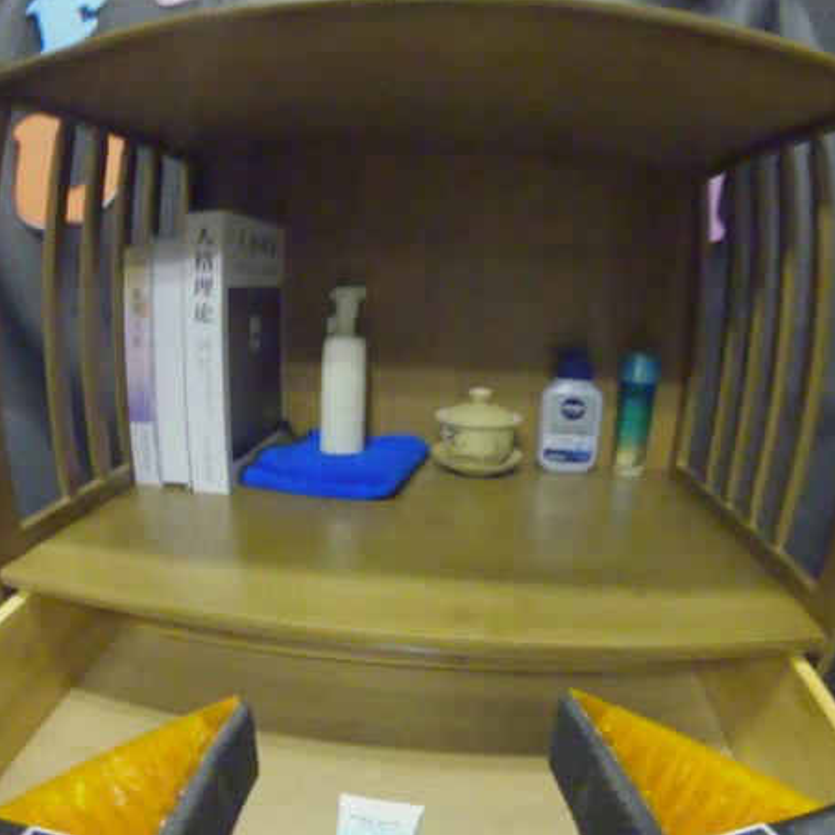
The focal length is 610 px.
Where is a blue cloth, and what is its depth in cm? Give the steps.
Position in the image: (292, 468)
Edges: (250, 464), (416, 467)
Span in pixels = √((416 − 250)² + (467 − 464)²) = 166 px
Physical span ≈ 15.1 cm
Distance = focal length × physical span / span in pixels = 610 × 15.1 / 166 = 55.5 cm
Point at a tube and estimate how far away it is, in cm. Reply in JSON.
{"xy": [374, 822], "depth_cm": 29.4}
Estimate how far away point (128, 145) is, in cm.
40.3
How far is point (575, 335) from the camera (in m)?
0.589
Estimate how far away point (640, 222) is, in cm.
53.8
